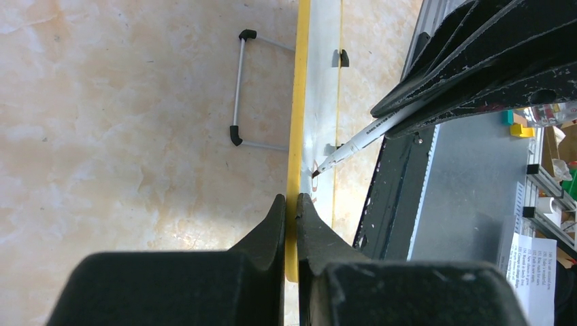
Along the line the hand is pointing, how far ahead of the fingertips does the white marker lie?
a. 7 mm
b. 26 mm
c. 13 mm
d. 51 mm
d. 51 mm
How far left or right of the fingertips is the white marker?
a. right: 55 mm
b. left: 55 mm
a. right: 55 mm
